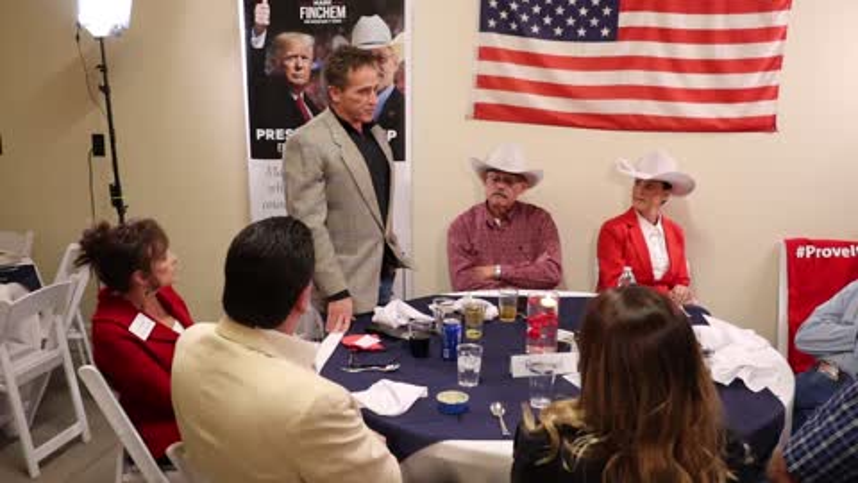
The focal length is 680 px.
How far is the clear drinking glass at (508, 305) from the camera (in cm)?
227.5
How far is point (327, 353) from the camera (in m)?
2.006
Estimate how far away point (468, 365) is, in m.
1.763
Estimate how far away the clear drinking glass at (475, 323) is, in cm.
208.8
